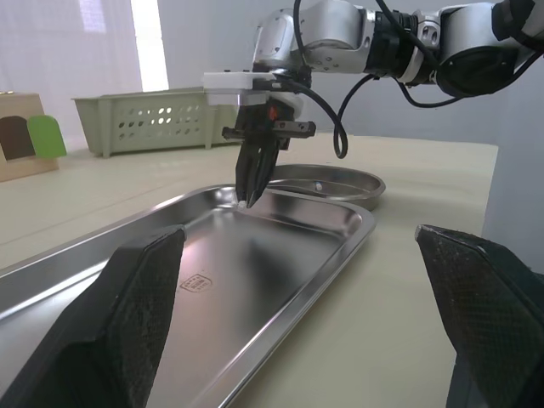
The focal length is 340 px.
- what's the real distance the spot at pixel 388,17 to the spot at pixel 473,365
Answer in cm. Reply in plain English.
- The distance separating the spot at pixel 388,17 and the spot at pixel 473,365 is roughly 31.9 centimetres.
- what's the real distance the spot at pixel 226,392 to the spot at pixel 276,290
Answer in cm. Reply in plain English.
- The distance separating the spot at pixel 226,392 and the spot at pixel 276,290 is roughly 10.2 centimetres.
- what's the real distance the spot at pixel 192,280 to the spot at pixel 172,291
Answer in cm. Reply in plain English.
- The distance separating the spot at pixel 192,280 and the spot at pixel 172,291 is roughly 16.9 centimetres.
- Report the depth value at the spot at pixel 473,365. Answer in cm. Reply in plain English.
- The spot at pixel 473,365 lies at roughly 7.5 centimetres from the camera.
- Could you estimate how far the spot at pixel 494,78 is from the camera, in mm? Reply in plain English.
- Relative to the camera, the spot at pixel 494,78 sits at a depth of 307 millimetres.
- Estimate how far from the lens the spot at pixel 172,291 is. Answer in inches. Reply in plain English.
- The z-distance from the camera to the spot at pixel 172,291 is 3.5 inches.
